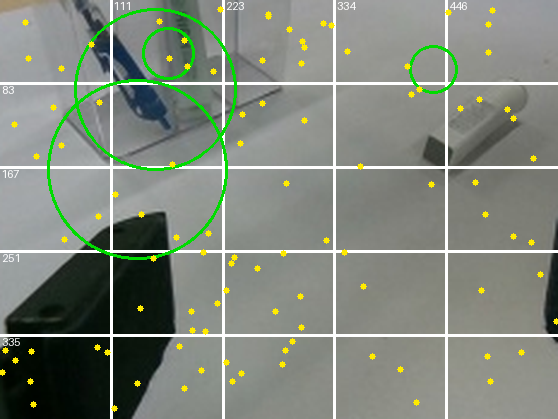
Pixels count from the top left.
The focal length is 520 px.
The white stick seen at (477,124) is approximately 2.4cm in width.
